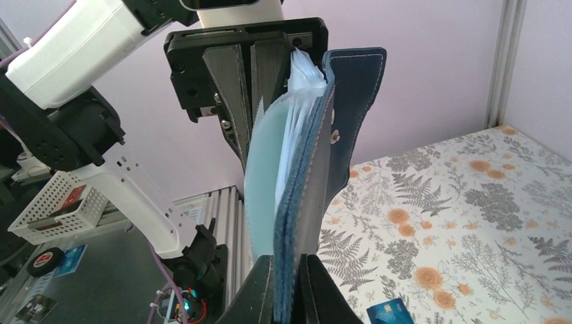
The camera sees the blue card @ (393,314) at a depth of 46.0 cm.
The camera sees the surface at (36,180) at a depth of 116.2 cm.
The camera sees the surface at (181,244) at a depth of 46.1 cm.
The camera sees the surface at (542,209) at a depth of 54.3 cm.
